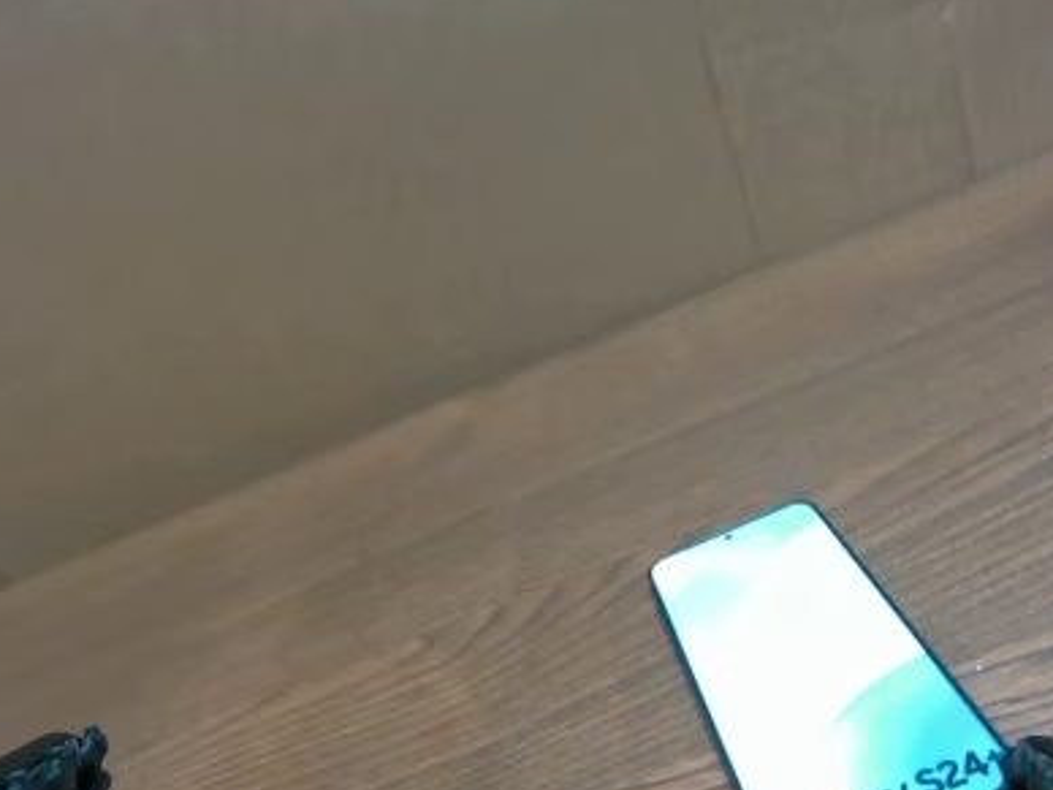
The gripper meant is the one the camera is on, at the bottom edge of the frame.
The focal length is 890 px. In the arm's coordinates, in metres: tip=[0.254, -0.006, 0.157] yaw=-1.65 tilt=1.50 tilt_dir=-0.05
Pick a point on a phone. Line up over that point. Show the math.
Phone: pixel (861, 745)
Where the gripper would land: below the image
Error right in the image ≈ 0.047 m
Error up in the image ≈ 0.122 m
Image right, in the arm's axes = (cos(yaw), sin(yaw)) = (cos(-1.65), sin(-1.65)) = (-0.079, -0.997)
Image up, in the arm's axes = (-sin(yaw), cos(yaw)) = (0.997, -0.079)
Move = error right * image right + error up * image up = 0.047 * (-0.079, -0.997) + 0.122 * (0.997, -0.079) = (0.118, -0.056) m
New position = tip + move = (0.254, -0.006) + (0.118, -0.056) = (0.372, -0.062) m
Length of the move = sqrt(0.118^2 + (-0.056)^2) = 0.131 m
Lined up to begin with (within 0.02 m)? 0.131 >= 0.02, so no
